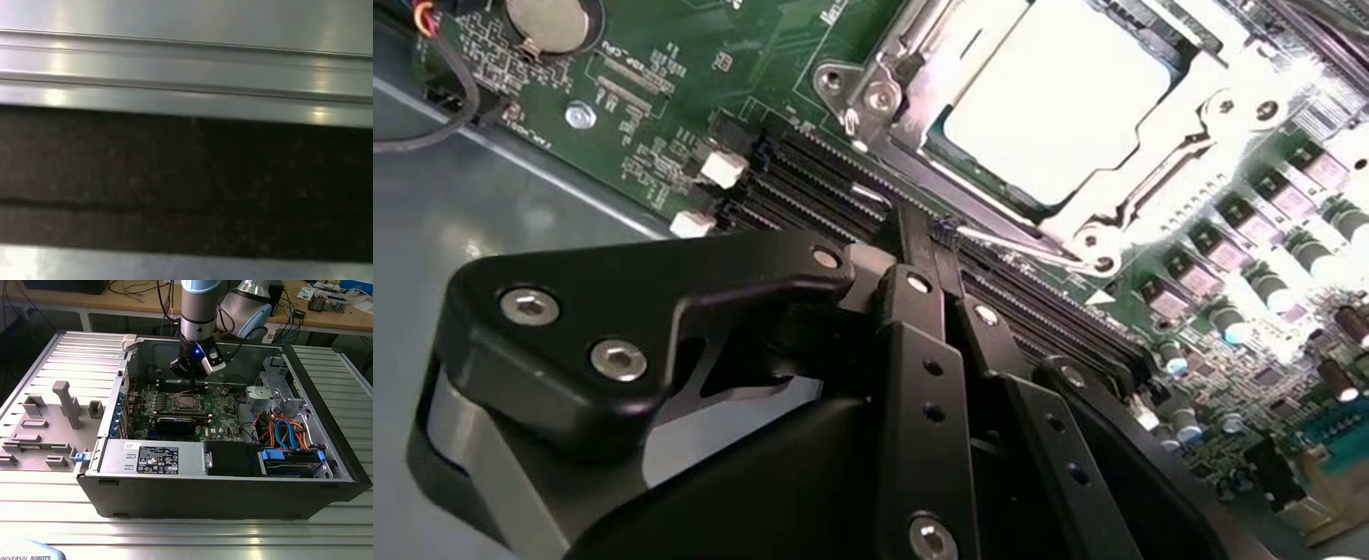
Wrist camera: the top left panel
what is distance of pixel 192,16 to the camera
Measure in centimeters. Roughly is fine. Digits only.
22
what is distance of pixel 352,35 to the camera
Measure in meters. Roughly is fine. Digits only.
0.22
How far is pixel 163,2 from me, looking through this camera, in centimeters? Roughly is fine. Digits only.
22
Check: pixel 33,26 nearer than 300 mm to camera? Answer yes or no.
Yes
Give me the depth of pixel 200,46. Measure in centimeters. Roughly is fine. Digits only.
22
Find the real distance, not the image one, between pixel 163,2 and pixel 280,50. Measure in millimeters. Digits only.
69
